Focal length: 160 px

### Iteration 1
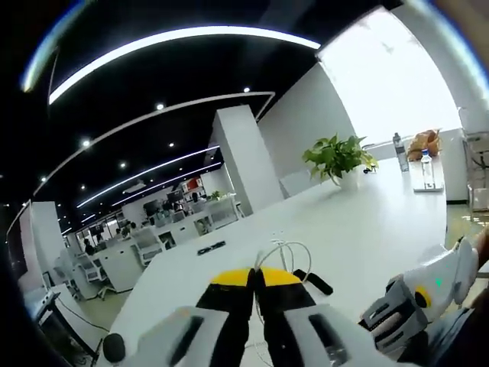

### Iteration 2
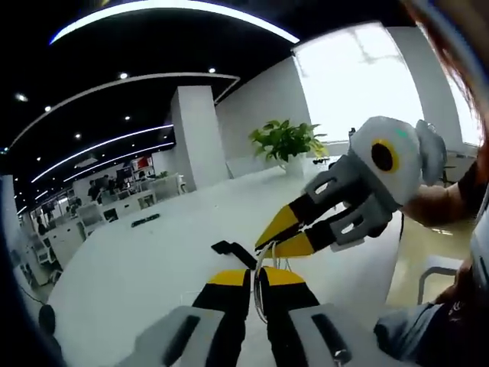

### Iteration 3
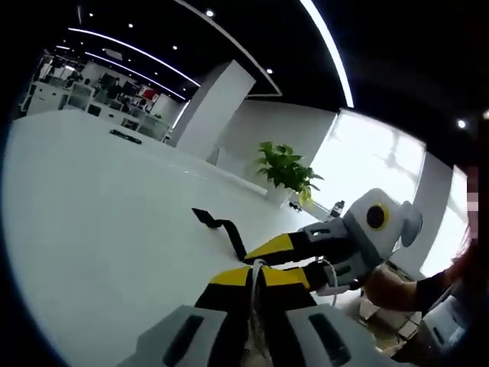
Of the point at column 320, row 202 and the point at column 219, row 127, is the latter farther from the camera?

Yes.

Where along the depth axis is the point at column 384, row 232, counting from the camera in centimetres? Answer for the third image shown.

12 centimeters, roughly.

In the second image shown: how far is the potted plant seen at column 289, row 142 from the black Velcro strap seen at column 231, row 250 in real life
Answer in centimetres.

It's about 71 centimeters.

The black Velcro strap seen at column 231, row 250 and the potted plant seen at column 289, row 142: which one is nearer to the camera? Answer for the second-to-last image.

It's the black Velcro strap.

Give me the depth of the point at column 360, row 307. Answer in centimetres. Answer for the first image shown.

It's roughly 16 centimeters from the lens.

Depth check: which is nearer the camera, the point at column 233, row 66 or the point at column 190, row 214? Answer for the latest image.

Should be the point at column 190, row 214.

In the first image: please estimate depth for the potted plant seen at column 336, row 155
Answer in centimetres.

It's 79 centimeters away.

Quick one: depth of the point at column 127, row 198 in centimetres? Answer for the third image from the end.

About 432 centimeters.

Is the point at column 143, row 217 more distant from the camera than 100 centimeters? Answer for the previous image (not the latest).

No.

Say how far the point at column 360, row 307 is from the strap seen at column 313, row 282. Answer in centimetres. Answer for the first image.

About 12 centimeters.

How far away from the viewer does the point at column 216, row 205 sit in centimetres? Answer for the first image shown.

Its depth is about 230 centimeters.

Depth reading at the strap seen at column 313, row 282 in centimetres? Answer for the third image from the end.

Roughly 27 centimeters from the viewpoint.

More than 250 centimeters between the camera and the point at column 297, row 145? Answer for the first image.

Yes.

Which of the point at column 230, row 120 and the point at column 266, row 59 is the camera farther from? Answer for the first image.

The point at column 230, row 120 sits farther back.

